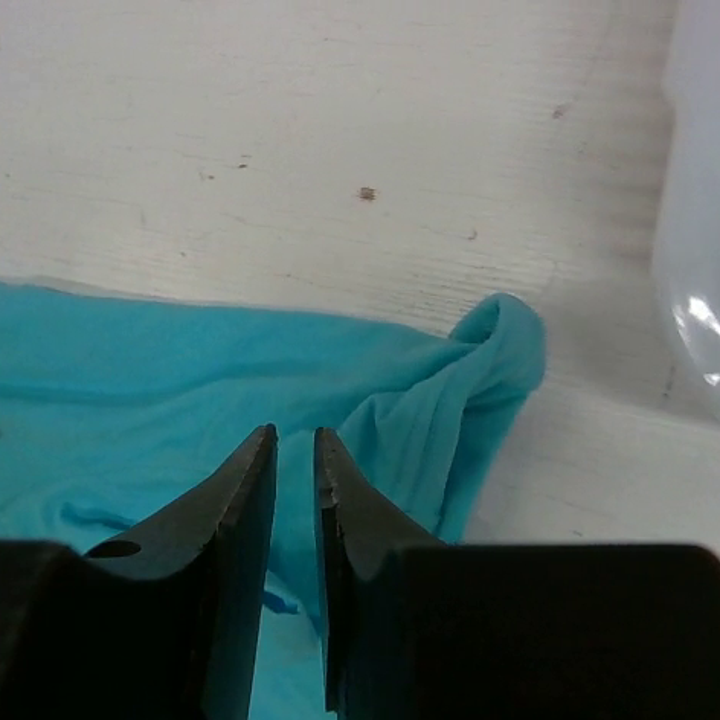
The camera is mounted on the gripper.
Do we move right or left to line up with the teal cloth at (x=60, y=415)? left
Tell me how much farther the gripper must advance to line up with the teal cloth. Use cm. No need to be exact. 8
